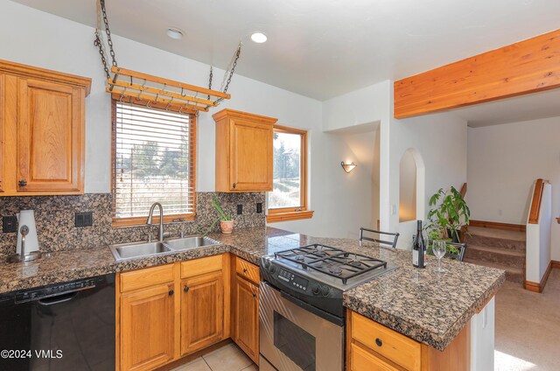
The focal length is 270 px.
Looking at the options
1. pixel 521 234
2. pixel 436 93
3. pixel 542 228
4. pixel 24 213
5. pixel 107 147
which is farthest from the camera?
pixel 521 234

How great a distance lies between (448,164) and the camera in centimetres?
461

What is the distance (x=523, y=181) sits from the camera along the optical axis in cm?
528

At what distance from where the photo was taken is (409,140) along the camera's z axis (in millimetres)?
3564

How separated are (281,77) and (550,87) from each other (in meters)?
2.46

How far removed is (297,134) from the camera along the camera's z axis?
3.80 m

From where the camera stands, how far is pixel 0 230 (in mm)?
1813

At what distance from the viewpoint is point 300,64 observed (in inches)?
108

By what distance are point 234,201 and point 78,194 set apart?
146 cm

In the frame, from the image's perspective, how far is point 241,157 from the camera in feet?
8.89

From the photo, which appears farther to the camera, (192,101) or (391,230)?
(391,230)

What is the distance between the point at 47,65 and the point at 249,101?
70.7 inches

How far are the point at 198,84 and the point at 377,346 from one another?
105 inches

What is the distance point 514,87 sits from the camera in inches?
92.9

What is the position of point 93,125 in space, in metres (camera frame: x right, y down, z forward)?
(-1.54, -0.49, 2.18)

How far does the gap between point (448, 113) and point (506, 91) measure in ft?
7.69

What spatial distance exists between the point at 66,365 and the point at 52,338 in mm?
197

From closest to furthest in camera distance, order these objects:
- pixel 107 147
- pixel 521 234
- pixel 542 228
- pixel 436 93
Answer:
pixel 107 147
pixel 436 93
pixel 542 228
pixel 521 234

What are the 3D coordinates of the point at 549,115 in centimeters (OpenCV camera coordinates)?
(482, -126, 475)

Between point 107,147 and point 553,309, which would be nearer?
point 107,147

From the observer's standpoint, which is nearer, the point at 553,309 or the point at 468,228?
the point at 553,309

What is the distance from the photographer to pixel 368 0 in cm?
179

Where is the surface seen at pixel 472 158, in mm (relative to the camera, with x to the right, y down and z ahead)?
(4298, -594, 5914)
